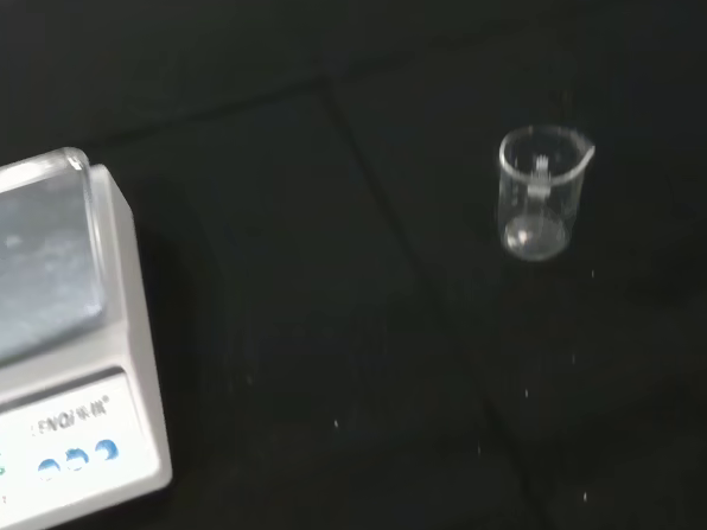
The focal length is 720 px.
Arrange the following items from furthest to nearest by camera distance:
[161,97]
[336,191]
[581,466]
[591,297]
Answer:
1. [161,97]
2. [336,191]
3. [591,297]
4. [581,466]

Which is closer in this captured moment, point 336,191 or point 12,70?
point 336,191

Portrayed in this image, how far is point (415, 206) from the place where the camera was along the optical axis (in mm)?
548

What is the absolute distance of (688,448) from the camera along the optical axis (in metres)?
0.41

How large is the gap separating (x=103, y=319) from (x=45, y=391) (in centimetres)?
5.2

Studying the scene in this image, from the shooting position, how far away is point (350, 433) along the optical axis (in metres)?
0.44

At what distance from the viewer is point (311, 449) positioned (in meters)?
0.43

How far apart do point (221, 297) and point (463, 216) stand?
186 mm

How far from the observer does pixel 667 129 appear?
568 mm

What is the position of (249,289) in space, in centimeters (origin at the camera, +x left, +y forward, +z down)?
(7.4, 51.6, 1.8)

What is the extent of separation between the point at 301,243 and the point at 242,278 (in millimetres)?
51

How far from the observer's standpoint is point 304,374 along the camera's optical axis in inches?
18.39

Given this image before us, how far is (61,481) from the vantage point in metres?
0.41

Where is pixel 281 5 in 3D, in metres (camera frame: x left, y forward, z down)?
(0.074, 0.746, -0.267)

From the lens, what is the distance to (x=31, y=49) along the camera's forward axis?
2.451 ft

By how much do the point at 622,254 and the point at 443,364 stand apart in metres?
0.15

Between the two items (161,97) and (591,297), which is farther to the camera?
(161,97)
